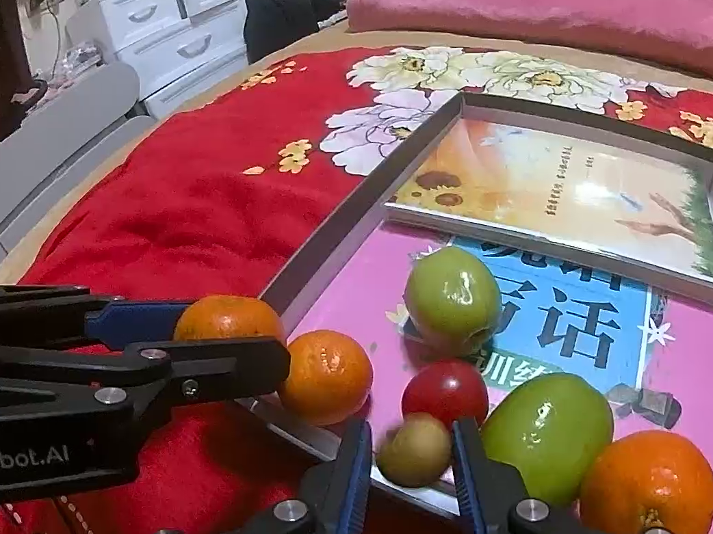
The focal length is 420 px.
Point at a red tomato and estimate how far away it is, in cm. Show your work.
Location: (447, 391)
Opposite edges: (401, 400), (486, 388)
Apparent size = sqrt((486 - 401)^2 + (400 - 388)^2) = 86 px
Physical size: about 3.1 cm
Depth = focal length * physical size / apparent size = 420 * 3.1 / 86 = 15.1 cm
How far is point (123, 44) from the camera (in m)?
0.816
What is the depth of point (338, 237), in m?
0.220
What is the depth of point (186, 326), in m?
0.132
